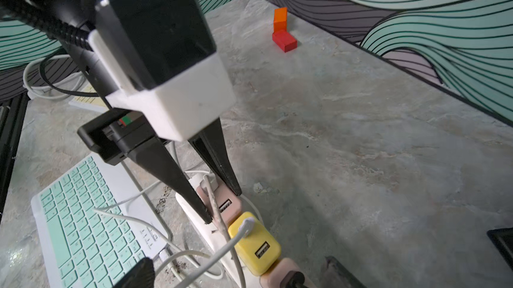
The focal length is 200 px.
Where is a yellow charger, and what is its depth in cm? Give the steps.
Position in the image: (257, 249)
Edge pixels: (239, 255), (267, 230)
Size in pixels = sqrt((267 - 239)^2 + (255 - 230)^2) = 38 px
Physical size: about 3.1 cm
Depth = focal length * physical size / size in pixels = 200 * 3.1 / 38 = 16.3 cm
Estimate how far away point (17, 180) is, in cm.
40.0
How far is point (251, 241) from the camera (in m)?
0.168
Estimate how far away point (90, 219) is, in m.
0.309
